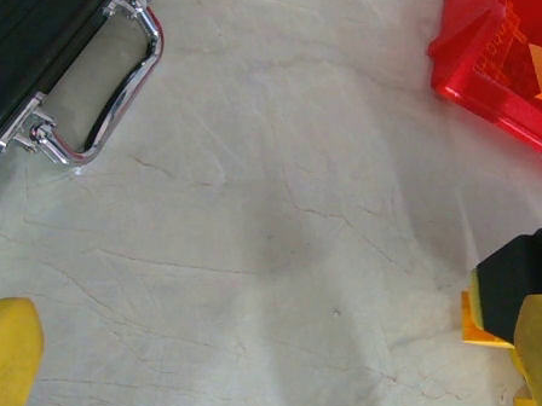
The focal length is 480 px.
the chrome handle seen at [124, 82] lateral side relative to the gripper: left
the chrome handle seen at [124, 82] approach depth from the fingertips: 19.2 cm
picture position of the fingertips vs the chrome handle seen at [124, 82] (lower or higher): lower
